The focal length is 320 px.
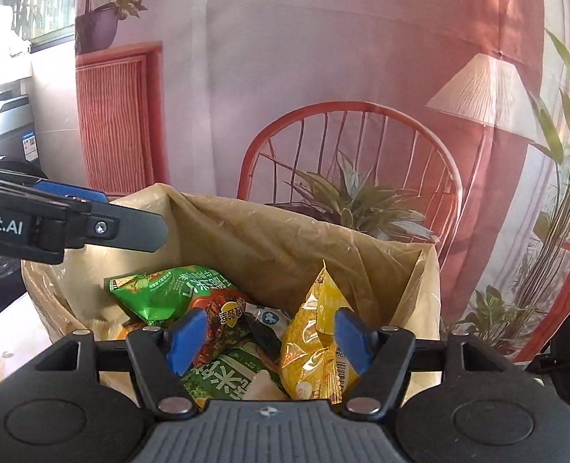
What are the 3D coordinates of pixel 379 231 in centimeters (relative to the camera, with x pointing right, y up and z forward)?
(16.7, 0.1, 55.3)

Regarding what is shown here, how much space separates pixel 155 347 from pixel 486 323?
0.796 m

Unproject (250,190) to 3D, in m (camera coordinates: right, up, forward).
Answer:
(-0.059, 0.070, 0.542)

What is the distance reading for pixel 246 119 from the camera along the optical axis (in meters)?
0.482

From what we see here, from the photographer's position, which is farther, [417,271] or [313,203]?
[313,203]

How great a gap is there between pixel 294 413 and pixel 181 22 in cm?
52.7

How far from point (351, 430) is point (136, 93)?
1.819 ft

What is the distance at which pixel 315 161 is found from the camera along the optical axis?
1.661 feet

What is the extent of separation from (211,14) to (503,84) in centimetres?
48.0

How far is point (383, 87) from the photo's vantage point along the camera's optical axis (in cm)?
43.5

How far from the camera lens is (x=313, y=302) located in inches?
9.90

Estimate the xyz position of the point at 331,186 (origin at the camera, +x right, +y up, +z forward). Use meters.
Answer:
(0.078, 0.075, 0.523)

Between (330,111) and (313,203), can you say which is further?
(313,203)

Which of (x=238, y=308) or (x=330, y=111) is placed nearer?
(x=238, y=308)

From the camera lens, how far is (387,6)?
14.62 inches

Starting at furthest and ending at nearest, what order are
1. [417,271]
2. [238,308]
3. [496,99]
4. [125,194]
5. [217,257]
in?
[125,194], [496,99], [217,257], [238,308], [417,271]

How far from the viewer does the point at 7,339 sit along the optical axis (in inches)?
13.57

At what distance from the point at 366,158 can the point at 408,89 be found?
0.433 ft

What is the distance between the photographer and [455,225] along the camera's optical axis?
53.3cm

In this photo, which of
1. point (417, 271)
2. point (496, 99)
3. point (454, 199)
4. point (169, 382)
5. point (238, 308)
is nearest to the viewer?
point (169, 382)

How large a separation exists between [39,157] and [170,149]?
795mm

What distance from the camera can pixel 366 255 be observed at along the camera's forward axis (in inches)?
10.54

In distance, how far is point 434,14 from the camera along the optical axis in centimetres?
36.5
